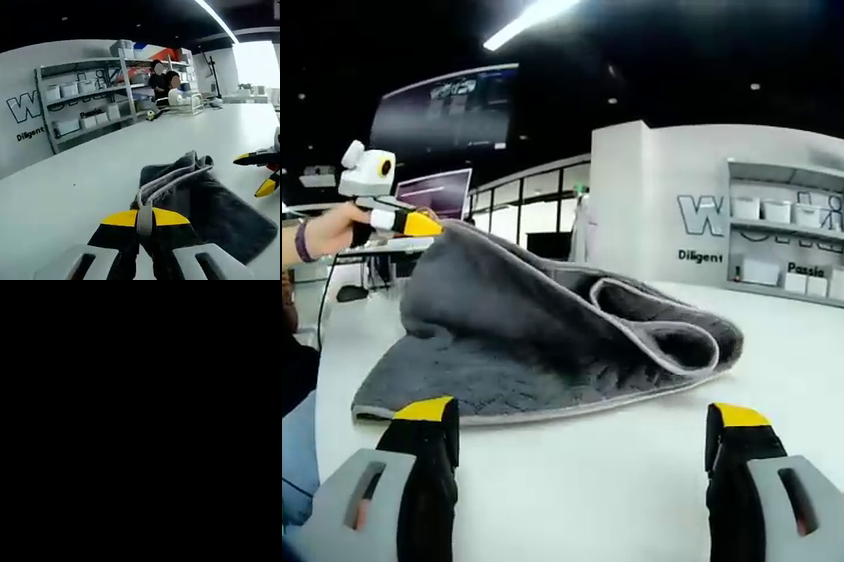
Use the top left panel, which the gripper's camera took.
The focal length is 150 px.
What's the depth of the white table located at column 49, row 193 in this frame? That's 17.2 inches.
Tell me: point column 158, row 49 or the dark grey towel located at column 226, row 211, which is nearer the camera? The dark grey towel located at column 226, row 211, by the look of it.
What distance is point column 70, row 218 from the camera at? Looks like 12.0 inches.
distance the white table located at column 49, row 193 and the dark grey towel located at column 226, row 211 approx 20.9 inches
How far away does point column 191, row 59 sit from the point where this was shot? It's 183.8 inches away.
